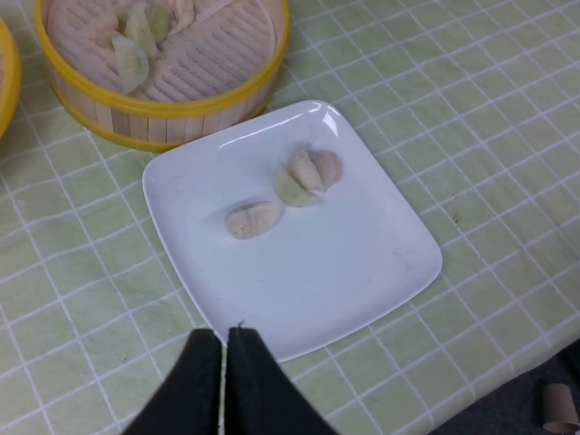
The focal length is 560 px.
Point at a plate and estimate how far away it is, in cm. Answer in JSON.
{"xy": [300, 283], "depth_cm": 52.6}
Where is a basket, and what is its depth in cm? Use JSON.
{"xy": [146, 125], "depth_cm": 53.9}
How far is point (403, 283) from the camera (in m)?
0.534
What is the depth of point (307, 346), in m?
0.495
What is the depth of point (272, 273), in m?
0.527
